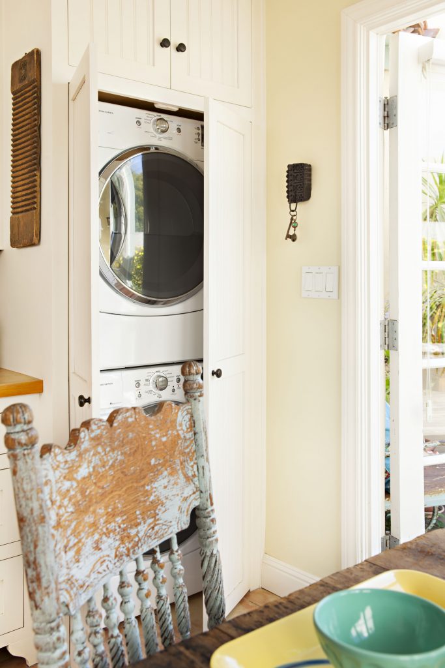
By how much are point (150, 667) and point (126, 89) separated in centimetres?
183

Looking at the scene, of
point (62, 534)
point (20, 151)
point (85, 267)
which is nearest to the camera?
point (62, 534)

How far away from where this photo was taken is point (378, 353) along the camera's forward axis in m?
2.14

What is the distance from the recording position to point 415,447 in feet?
7.11

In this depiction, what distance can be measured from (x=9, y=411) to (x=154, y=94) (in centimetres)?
169

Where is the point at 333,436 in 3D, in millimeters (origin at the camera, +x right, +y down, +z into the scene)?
(422, 389, 2273)

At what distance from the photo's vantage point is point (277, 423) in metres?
2.50

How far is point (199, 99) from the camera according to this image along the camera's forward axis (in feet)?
7.41

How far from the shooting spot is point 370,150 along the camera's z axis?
2109mm

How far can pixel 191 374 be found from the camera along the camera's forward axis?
41.6 inches

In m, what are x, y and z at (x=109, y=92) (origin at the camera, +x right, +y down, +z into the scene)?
(-0.39, -0.82, 2.03)

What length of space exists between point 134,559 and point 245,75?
2.07m

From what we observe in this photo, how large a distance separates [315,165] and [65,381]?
124cm

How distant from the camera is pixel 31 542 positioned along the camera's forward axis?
29.7 inches

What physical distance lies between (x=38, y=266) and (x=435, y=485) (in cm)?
170

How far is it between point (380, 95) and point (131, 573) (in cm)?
191

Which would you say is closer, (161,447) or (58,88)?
(161,447)

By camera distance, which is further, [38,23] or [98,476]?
[38,23]

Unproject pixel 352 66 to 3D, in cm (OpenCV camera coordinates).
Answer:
(46, -95, 212)

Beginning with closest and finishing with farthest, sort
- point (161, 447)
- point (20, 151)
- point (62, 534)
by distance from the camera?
1. point (62, 534)
2. point (161, 447)
3. point (20, 151)

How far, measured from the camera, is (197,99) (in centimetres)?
225

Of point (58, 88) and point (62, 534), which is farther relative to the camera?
point (58, 88)

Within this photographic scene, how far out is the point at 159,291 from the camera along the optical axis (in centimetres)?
219
